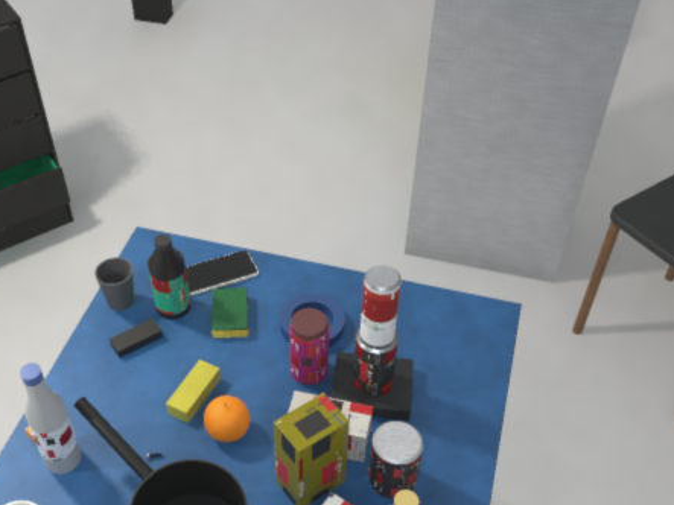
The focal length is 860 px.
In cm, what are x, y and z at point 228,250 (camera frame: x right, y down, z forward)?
(-21.4, -0.5, 170.2)

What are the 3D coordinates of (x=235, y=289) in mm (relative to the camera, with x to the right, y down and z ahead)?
(-189, 69, 1592)

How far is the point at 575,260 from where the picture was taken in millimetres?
2774

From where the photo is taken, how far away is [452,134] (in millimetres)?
2415

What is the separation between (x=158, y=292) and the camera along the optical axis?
1522mm

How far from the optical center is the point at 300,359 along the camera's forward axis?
142.4 centimetres

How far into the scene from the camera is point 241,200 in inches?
115.73

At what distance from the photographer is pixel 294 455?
3.971 feet

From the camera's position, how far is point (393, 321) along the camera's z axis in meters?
1.32

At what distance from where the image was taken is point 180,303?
1547 mm

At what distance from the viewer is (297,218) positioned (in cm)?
288.2

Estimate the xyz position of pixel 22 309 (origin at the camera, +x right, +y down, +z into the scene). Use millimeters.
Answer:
(-963, 174, 2560)
